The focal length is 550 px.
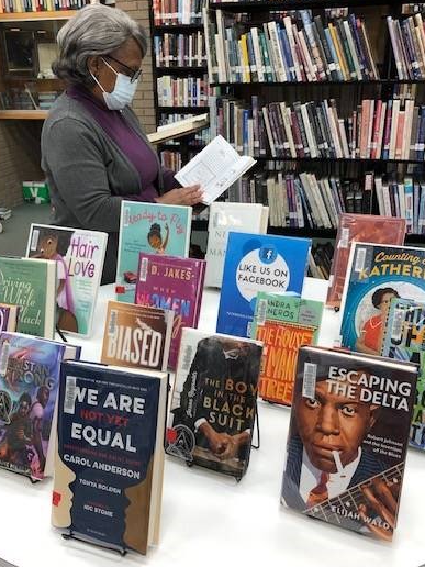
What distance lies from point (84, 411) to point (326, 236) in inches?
122

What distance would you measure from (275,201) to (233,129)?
1.71 ft

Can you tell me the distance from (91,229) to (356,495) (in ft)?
3.97

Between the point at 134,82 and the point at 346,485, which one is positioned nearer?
the point at 346,485

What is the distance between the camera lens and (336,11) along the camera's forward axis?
10.1ft

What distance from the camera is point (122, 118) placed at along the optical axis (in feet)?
6.26

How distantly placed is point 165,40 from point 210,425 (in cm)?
425

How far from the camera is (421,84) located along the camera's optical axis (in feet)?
11.0

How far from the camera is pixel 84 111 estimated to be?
1.71 metres

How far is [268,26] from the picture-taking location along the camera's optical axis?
3.08 metres

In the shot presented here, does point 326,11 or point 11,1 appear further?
point 11,1

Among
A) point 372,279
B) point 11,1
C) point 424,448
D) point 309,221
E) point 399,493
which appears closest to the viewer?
point 399,493

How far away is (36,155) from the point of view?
6.63 meters

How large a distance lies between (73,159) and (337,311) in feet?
2.95

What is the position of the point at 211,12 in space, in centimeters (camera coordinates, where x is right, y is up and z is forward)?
(-1, 157, 323)

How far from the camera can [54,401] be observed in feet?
2.95

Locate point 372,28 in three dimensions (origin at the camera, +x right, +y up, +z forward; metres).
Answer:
(0.97, 1.55, 3.40)

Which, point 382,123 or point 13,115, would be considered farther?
point 13,115

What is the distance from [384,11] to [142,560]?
344cm

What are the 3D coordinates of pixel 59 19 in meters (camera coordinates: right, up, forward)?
(-1.49, 2.57, 5.37)

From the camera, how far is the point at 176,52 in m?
4.57

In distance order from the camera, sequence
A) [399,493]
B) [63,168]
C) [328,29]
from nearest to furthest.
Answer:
[399,493]
[63,168]
[328,29]

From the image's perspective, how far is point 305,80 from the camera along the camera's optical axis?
3170mm
